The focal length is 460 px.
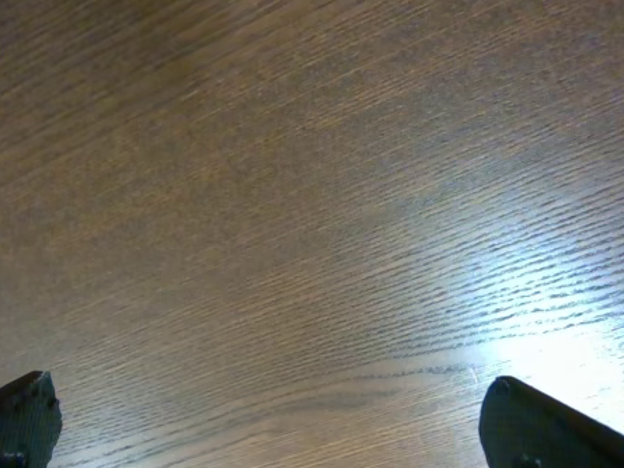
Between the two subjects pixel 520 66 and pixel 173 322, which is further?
pixel 173 322

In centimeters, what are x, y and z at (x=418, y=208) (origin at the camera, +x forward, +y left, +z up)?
(20.2, -4.6, 1.1)

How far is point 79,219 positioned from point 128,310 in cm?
5.0

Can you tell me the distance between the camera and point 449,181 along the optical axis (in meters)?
0.199

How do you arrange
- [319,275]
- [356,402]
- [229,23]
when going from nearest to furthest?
1. [229,23]
2. [319,275]
3. [356,402]

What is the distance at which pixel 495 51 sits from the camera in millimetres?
182

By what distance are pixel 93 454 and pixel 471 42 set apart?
10.86 inches

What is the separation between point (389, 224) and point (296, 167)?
4.8cm

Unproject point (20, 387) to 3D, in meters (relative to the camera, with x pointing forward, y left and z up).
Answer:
(0.078, 0.053, -0.028)

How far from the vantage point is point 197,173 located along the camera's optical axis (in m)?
0.193

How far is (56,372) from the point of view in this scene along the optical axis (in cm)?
22.4

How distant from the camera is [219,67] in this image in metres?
0.179

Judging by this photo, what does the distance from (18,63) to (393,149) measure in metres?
0.159

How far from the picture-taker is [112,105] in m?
0.182

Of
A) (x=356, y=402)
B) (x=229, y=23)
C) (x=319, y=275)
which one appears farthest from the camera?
(x=356, y=402)

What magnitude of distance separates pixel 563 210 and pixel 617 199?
22mm

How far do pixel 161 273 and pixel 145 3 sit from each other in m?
0.115

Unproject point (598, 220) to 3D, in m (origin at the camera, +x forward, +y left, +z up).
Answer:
(0.207, -0.123, 0.006)

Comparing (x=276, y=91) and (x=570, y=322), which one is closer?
(x=276, y=91)

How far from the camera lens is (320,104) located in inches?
7.32

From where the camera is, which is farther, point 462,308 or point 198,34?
point 462,308

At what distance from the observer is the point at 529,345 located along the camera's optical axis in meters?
0.227

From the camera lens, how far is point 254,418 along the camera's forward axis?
9.32 inches
